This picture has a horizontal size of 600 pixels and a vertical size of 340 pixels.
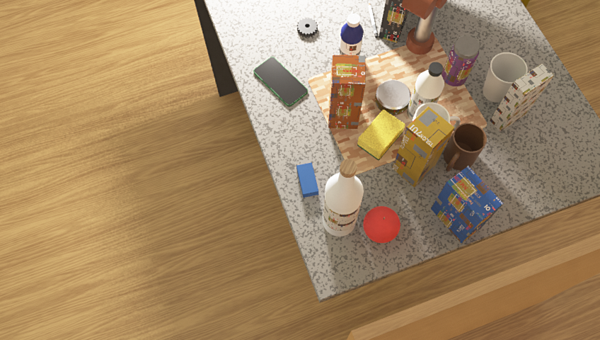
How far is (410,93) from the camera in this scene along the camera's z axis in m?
1.39

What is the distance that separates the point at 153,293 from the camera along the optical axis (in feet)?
6.75

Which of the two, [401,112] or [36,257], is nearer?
[401,112]

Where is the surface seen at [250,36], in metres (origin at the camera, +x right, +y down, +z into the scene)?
(-0.130, -0.353, 1.506)

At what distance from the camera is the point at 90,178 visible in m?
2.24

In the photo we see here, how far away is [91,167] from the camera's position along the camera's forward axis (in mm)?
2262

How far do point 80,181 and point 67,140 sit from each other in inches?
7.77

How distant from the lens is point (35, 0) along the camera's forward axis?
2601 millimetres

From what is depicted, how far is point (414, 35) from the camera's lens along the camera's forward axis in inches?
56.90

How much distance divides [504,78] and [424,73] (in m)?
0.28

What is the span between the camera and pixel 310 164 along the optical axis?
1331 mm

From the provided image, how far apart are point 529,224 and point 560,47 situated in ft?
2.77

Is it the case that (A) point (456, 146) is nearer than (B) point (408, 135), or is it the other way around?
(B) point (408, 135)

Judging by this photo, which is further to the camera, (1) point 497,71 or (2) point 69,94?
(2) point 69,94

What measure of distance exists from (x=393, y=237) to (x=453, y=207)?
143 mm

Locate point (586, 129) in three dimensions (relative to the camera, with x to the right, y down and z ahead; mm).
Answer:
(699, -97, 1387)

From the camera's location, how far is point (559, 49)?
2472 mm
